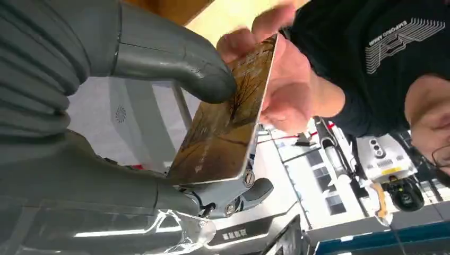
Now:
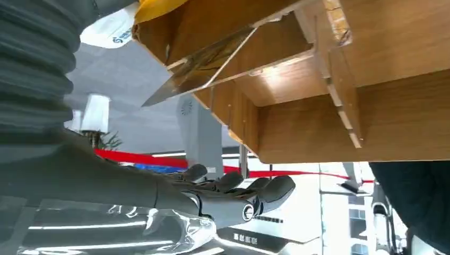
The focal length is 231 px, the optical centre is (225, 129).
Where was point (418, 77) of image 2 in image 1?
out of view
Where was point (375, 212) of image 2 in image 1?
[325, 146]
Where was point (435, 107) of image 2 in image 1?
out of view
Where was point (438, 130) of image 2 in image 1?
out of view
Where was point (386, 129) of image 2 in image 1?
out of view
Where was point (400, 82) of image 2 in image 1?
out of view
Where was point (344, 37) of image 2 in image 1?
out of view
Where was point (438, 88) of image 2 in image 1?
out of view
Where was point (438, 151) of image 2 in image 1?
out of view
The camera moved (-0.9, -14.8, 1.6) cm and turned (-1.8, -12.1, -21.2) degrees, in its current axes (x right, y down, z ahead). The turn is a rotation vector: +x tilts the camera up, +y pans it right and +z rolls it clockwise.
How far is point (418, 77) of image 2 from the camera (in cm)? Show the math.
In image 1: out of view, so can't triangulate
Estimated depth ≈ 17.0 cm
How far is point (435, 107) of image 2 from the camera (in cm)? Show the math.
In image 1: out of view, so can't triangulate
Estimated depth ≈ 15.9 cm
